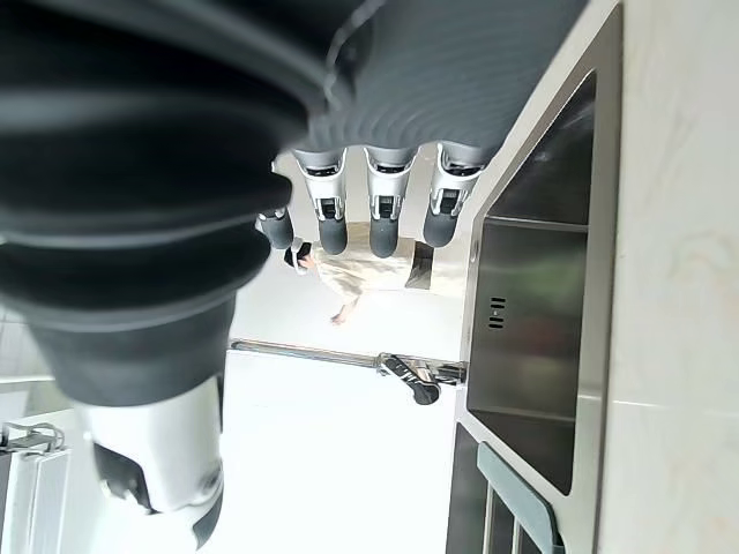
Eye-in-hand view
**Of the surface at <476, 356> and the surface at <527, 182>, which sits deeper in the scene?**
The surface at <476, 356>

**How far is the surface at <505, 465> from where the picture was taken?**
About 325 mm

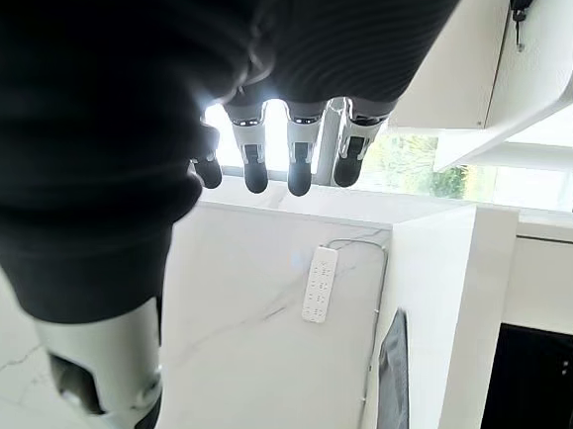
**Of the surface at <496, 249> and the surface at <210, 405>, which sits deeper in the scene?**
The surface at <210, 405>

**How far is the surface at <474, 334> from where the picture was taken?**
About 313 mm

